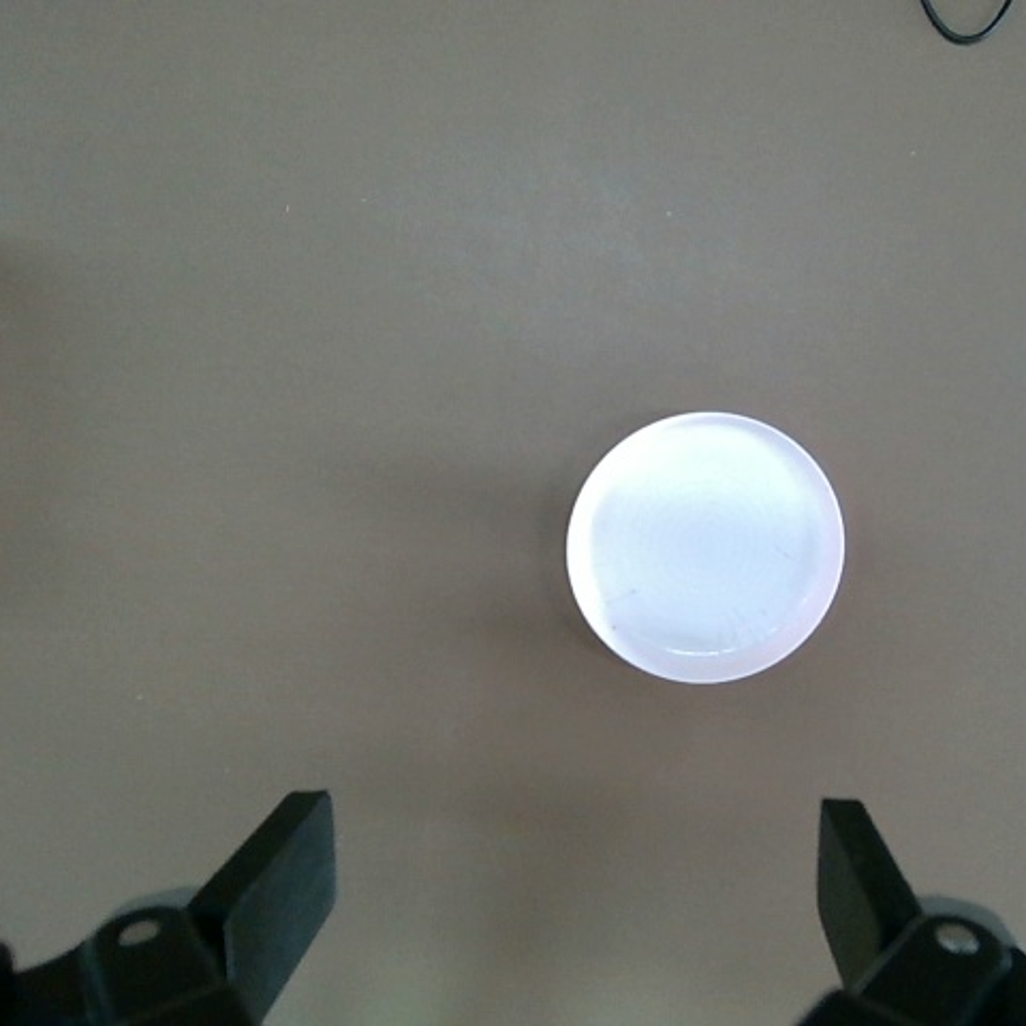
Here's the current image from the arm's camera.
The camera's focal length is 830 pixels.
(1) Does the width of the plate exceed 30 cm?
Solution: No.
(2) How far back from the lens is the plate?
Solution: 56.9 cm from the camera.
